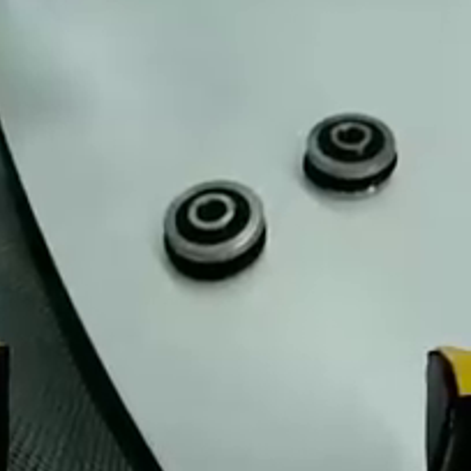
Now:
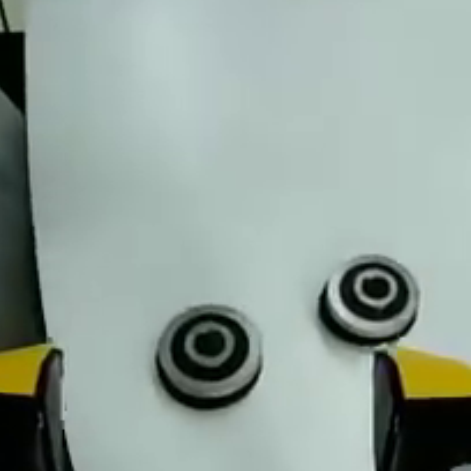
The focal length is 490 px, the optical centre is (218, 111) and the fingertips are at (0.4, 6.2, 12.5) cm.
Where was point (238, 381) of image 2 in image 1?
[246, 240]
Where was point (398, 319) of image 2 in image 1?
[378, 159]
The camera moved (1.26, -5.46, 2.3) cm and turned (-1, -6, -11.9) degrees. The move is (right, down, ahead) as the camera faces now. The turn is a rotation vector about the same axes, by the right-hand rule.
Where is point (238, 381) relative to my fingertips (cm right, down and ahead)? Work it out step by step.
Same point in image 1: (246, 240)
Lens distortion: too large to triangulate
Depth ≈ 16.7 cm
Right of the camera ≈ 0.8 cm
Down from the camera ≈ 10.3 cm
From the fingertips = (right, down, depth) - fingertips = (0.8, 10.3, 16.7) - (0.4, 6.2, 12.5) = (0.4, 4.1, 4.2) cm
Would the fingertips close on that exact spot? no
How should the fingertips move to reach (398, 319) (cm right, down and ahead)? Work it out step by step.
Same point in image 1: (378, 159)
Lens distortion: too large to triangulate
Depth ≈ 18.2 cm
Right of the camera ≈ 7.5 cm
Down from the camera ≈ 8.7 cm
From the fingertips = (right, down, depth) - fingertips = (7.5, 8.7, 18.2) - (0.4, 6.2, 12.5) = (7.1, 2.5, 5.7) cm
Would the fingertips close on that exact spot? no
